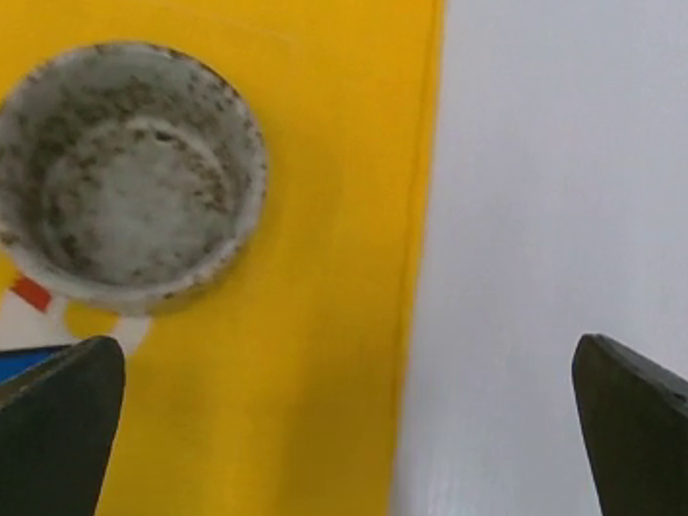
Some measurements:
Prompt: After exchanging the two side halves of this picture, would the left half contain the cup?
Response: no

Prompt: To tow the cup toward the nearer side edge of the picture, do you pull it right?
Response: no

